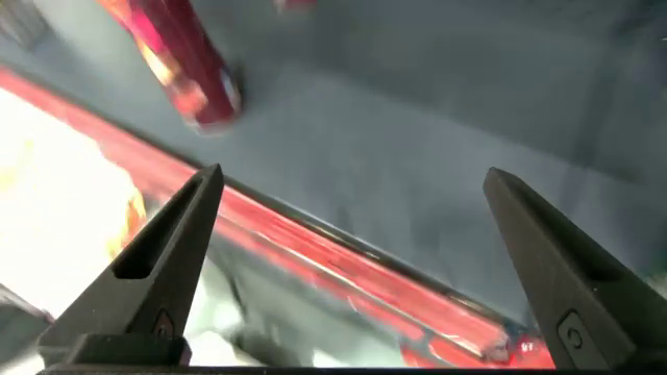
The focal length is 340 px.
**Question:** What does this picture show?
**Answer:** A blurry view between two dark gripper fingers of a grey surface with a red edge and a dark red cylindrical object lying near the top left.

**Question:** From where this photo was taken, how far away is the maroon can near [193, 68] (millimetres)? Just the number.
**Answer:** 264

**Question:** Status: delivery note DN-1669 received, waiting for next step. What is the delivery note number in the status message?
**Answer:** DN-1669

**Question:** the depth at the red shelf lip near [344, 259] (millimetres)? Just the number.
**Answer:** 287

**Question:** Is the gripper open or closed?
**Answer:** It is open.

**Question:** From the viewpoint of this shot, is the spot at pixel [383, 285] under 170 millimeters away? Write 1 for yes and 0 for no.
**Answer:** 0

